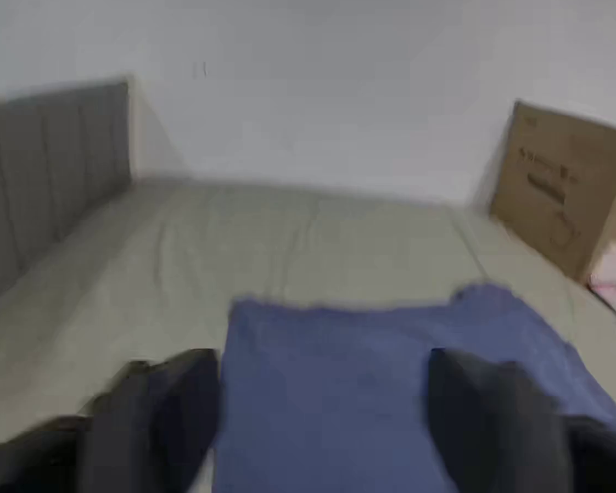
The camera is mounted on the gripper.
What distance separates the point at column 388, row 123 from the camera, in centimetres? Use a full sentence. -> In camera coordinates, the point at column 388, row 123 has a depth of 106.8 cm.
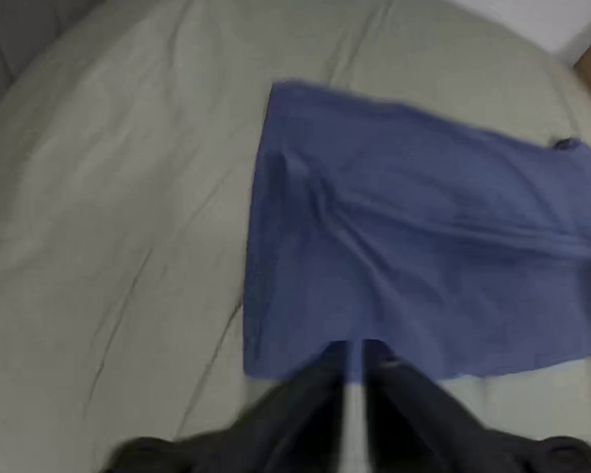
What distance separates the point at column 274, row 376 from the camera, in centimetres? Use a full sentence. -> In camera coordinates, the point at column 274, row 376 has a depth of 18.9 cm.
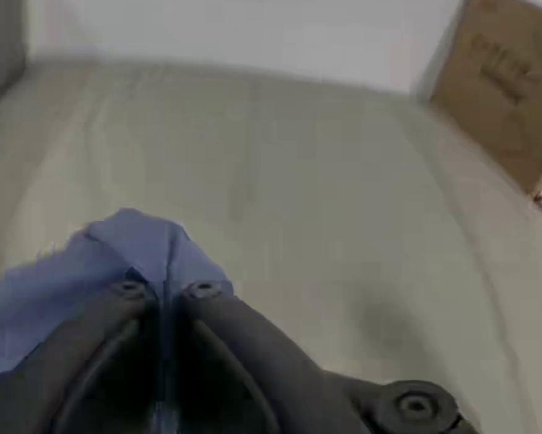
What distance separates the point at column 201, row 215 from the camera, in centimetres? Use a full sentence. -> In camera coordinates, the point at column 201, row 215 has a depth of 58.5 cm.
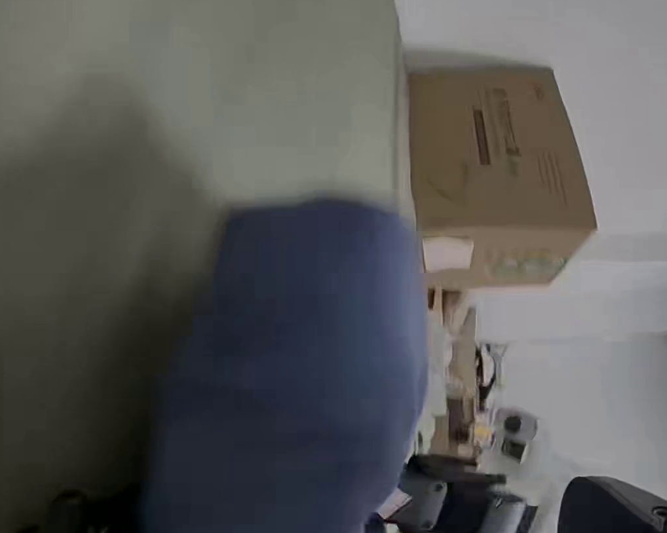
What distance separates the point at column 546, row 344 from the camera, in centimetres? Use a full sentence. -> In camera coordinates, the point at column 546, row 344 has a depth of 288.8 cm.
